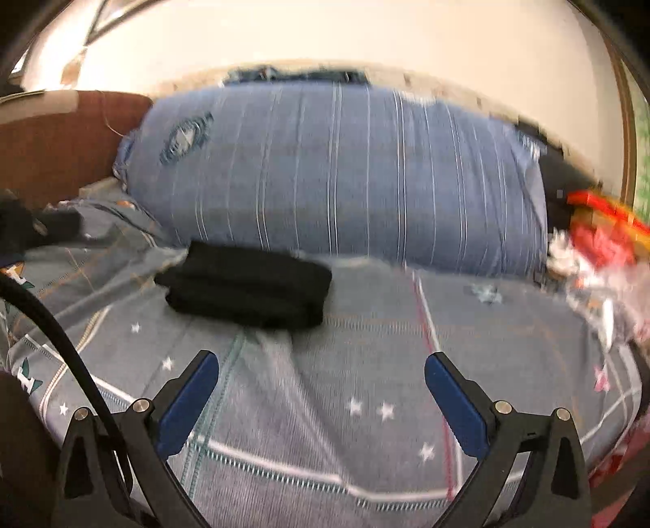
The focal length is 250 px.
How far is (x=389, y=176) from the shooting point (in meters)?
0.515

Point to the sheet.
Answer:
[345, 386]

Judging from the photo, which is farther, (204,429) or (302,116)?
(302,116)

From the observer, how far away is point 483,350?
0.269 metres

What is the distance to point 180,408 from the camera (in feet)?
0.228

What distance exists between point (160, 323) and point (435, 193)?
1.938 ft

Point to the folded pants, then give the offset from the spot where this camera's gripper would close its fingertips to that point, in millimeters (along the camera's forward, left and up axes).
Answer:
[248,286], offset (140, 82, 29)

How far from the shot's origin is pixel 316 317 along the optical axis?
0.270 meters

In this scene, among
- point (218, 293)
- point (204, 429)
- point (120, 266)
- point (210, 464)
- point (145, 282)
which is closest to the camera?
point (210, 464)

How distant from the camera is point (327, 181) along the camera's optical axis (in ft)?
1.712

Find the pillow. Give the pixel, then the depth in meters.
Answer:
[337, 174], 0.519 meters

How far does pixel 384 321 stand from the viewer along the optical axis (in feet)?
1.054

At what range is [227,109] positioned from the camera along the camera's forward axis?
1.649 feet

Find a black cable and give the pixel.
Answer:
(53, 337)

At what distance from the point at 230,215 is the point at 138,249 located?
0.773 feet

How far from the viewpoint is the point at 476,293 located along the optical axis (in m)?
0.404

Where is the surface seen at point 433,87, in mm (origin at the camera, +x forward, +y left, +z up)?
(630, -404, 688)

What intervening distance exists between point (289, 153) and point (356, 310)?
391mm

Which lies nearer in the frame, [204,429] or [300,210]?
[204,429]

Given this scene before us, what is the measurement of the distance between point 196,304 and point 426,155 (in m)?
0.565

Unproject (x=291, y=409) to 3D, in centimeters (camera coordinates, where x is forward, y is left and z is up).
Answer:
(20.4, 2.6, -11.7)
